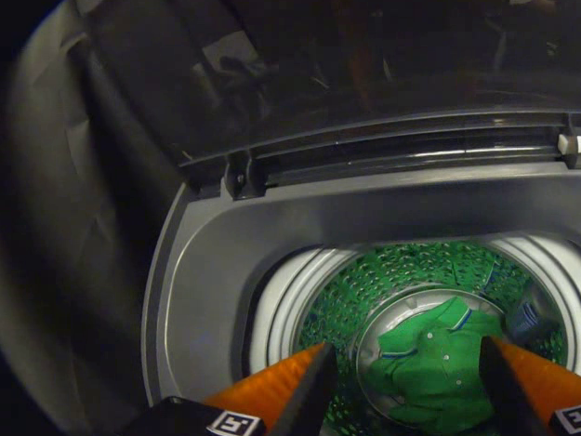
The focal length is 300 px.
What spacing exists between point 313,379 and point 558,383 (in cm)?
10.1

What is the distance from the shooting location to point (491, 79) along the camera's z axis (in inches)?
4.82

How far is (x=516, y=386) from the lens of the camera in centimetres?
7.0

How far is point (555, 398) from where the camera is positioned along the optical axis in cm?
5.3

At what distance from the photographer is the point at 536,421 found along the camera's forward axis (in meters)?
0.046

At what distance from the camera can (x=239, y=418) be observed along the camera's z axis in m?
0.077

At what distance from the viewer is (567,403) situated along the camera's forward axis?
46mm

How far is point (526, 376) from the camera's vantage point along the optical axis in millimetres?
74

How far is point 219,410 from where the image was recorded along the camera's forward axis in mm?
82

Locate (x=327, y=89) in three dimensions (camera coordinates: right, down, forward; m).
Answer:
(0.016, -0.087, 0.164)

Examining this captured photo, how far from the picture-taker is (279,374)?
0.118 meters

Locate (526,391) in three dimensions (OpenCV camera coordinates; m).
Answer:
(0.076, 0.075, 0.064)

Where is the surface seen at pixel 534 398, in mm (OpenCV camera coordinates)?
(75, 75, 58)
